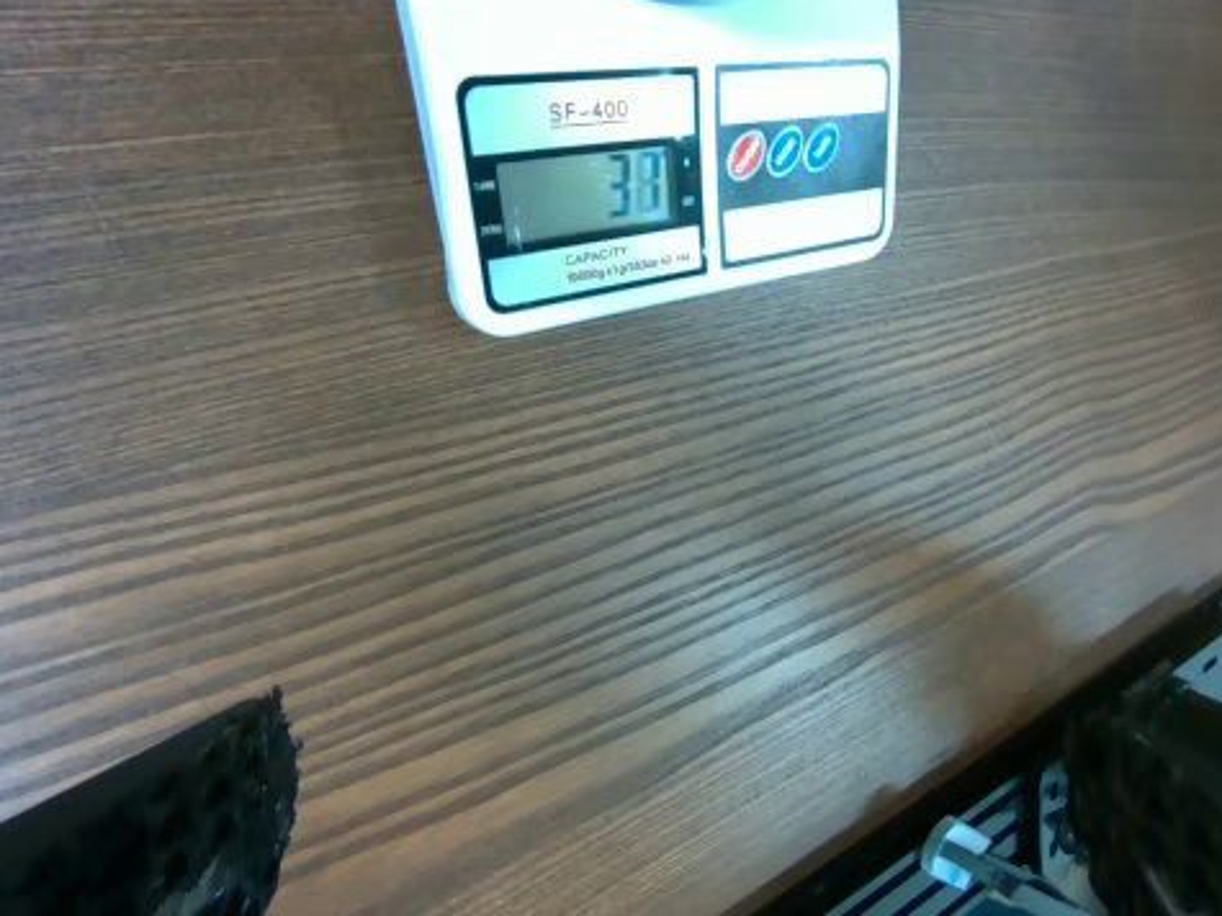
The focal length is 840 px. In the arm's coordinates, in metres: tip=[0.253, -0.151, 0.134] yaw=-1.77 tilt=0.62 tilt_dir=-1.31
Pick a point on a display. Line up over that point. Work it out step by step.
Display: at (577, 194)
Spot straight below the gripper: (393, 488)
Offset right in the picture ≈ 0.046 m
Offset up in the picture ≈ 0.075 m
Picture right, in the arm's axes = (cos(yaw), sin(yaw)) = (cos(-1.77), sin(-1.77)) = (-0.198, -0.980)
Picture up, in the arm's axes = (-sin(yaw), cos(yaw)) = (0.980, -0.198)
Move = offset right × picture right + offset up × picture up = 0.046 × (-0.198, -0.980) + 0.075 × (0.980, -0.198) = (0.064, -0.060) m
New position = tip + move = (0.253, -0.151) + (0.064, -0.060) = (0.317, -0.211) m
Length of the move = √(0.064² + (-0.060)²) = 0.088 m
Already lined up (within 0.02 m)? 0.088 ≥ 0.02, so no
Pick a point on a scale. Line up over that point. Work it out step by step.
Scale: at (662, 127)
Spot straight below the gripper: (393, 488)
Offset right in the picture ≈ 0.070 m
Offset up in the picture ≈ 0.094 m
Picture right, in the arm's axes = (cos(yaw), sin(yaw)) = (cos(-1.77), sin(-1.77)) = (-0.198, -0.980)
Picture up, in the arm's axes = (-sin(yaw), cos(yaw)) = (0.980, -0.198)
Move = offset right × picture right + offset up × picture up = 0.070 × (-0.198, -0.980) + 0.094 × (0.980, -0.198) = (0.078, -0.087) m
New position = tip + move = (0.253, -0.151) + (0.078, -0.087) = (0.331, -0.238) m
Length of the move = √(0.078² + (-0.087)²) = 0.117 m
Already lined up (within 0.02 m)? 0.117 ≥ 0.02, so no
